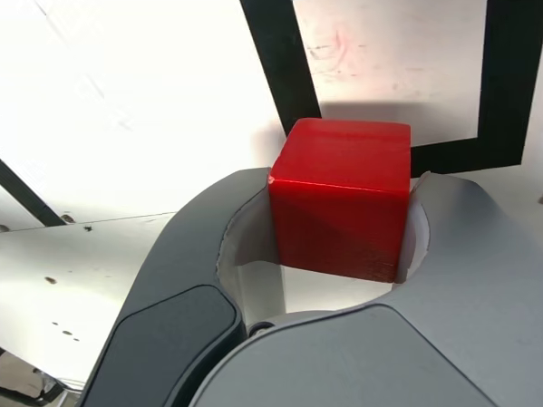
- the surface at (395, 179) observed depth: 10 centimeters.
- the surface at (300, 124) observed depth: 13 centimeters.
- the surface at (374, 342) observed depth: 6 centimeters.
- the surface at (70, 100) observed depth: 17 centimeters.
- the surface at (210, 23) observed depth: 13 centimeters.
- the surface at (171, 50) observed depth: 14 centimeters.
